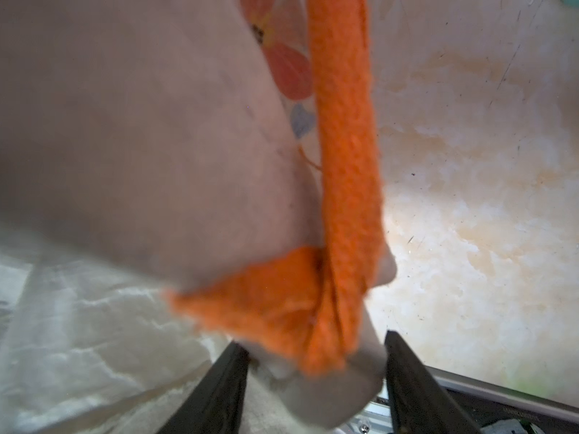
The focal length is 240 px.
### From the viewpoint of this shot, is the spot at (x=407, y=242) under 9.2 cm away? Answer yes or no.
No.

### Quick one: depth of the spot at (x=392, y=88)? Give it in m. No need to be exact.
Approx. 0.16 m.

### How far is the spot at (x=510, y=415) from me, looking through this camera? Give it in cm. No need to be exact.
Approx. 22 cm.

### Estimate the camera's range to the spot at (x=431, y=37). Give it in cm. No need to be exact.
Approx. 15 cm.

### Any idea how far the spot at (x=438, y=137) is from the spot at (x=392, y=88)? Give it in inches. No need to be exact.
Approx. 2 in.

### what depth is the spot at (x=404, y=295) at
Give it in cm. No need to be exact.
Approx. 20 cm.

